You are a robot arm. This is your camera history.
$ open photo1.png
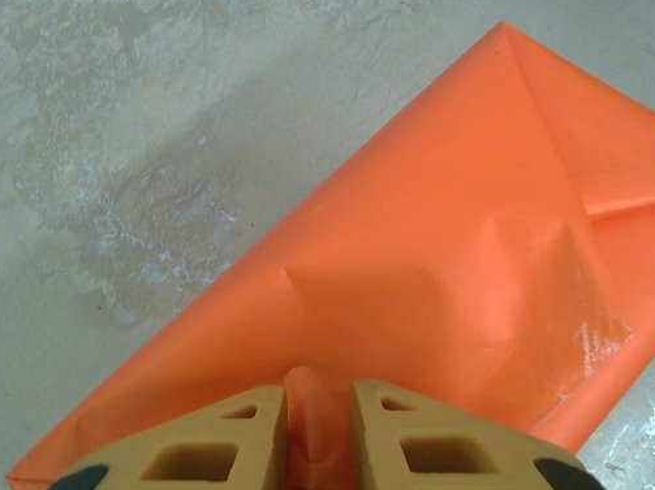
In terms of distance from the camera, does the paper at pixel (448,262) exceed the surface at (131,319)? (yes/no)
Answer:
No.
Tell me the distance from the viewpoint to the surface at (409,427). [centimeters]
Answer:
7.4
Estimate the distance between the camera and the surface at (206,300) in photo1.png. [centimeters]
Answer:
10.0
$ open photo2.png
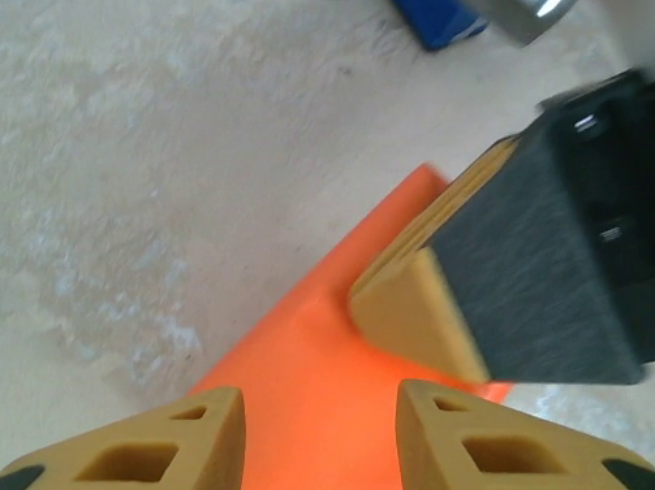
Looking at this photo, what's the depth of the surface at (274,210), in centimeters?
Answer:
32.4
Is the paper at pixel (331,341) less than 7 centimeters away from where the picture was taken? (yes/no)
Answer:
No.
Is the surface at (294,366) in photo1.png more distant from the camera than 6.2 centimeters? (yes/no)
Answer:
Yes.
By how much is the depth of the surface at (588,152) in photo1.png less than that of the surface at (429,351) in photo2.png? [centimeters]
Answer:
2.5
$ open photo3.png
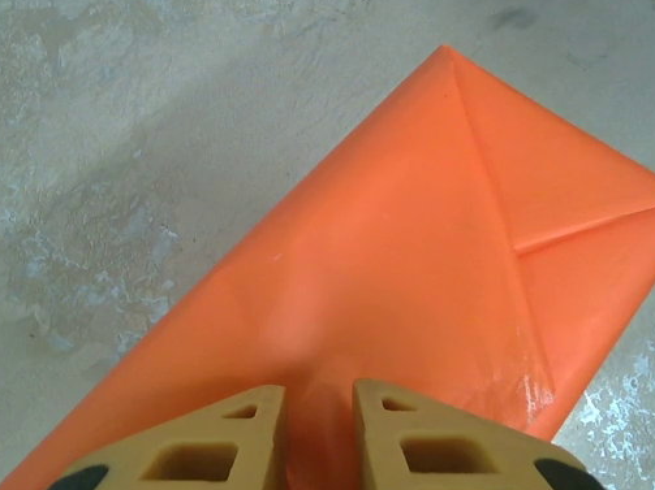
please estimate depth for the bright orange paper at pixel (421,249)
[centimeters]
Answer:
10.0
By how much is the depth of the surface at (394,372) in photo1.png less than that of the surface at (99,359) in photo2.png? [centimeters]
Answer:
18.4
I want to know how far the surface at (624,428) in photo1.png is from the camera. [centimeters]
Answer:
23.9
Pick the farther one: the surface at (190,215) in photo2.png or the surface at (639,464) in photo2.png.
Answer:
surface at (190,215) in photo2.png
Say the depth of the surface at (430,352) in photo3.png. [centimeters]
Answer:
9.5
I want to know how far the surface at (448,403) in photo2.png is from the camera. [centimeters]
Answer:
8.3
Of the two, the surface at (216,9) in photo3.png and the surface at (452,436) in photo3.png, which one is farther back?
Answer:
surface at (216,9) in photo3.png
